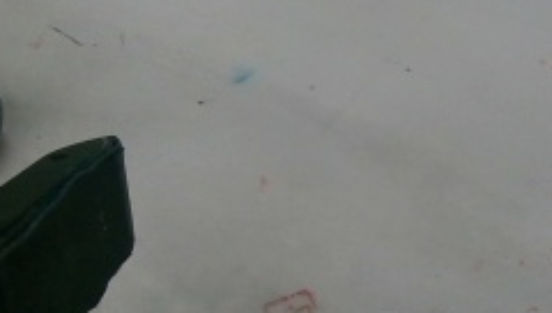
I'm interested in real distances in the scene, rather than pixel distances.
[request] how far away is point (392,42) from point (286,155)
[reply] 9.1 centimetres
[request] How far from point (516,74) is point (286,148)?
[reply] 11.4 centimetres
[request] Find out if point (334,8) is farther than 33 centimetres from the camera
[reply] No
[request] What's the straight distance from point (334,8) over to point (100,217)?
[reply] 20.3 centimetres
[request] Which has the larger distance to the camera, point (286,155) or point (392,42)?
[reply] Point (392,42)
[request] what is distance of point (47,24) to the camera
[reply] 24.3 centimetres
